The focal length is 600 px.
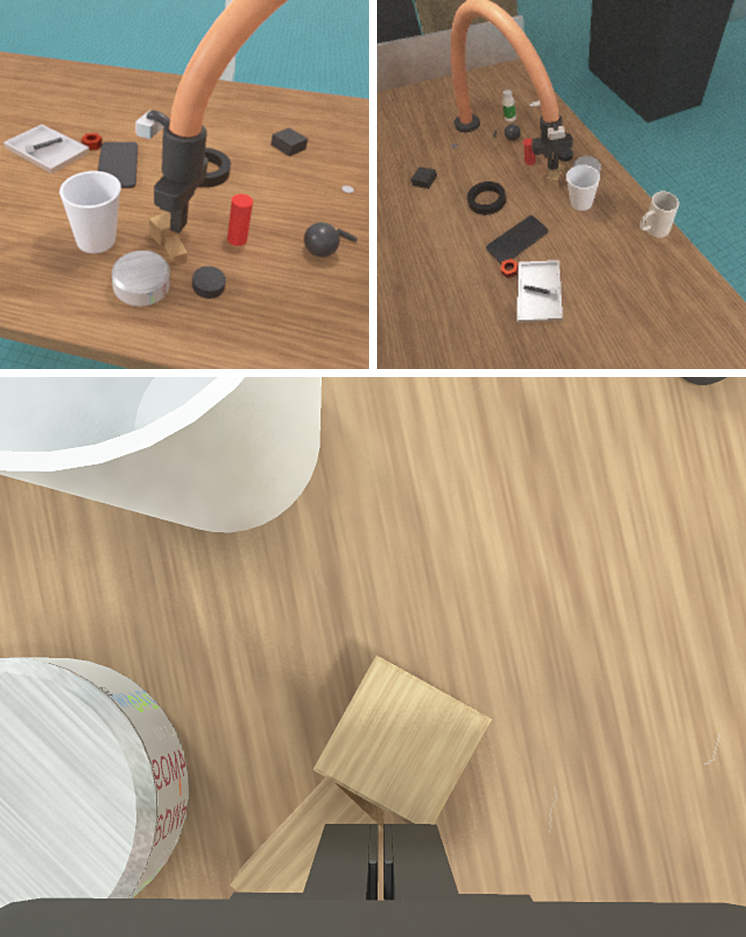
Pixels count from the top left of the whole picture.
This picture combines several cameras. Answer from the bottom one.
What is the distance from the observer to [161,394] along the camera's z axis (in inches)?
7.69

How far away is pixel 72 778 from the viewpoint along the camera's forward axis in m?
0.164

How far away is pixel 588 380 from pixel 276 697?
14.6 centimetres

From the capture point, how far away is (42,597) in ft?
0.657

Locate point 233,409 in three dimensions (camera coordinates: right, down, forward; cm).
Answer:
(-2.3, -4.0, 9.7)

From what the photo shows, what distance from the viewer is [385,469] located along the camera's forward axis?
0.197 metres

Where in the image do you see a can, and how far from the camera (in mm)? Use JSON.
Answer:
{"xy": [84, 782], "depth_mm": 164}

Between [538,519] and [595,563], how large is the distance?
2.3 centimetres

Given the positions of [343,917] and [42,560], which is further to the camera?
[42,560]

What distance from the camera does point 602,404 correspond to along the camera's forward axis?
0.641 feet

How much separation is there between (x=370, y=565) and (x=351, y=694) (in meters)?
0.043

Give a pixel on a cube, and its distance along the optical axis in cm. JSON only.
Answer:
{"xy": [402, 744], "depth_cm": 16.1}

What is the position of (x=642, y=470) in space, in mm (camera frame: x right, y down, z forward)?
(88, -61, 195)

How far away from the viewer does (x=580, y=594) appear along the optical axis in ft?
0.640

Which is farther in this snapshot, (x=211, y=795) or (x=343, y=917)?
(x=211, y=795)

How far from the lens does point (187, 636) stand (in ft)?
0.652

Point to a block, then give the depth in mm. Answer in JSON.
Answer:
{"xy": [302, 839], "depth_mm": 178}

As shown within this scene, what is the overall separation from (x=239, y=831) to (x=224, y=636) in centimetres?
6.5

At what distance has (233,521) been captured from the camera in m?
0.176

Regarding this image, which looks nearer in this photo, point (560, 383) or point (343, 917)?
point (343, 917)
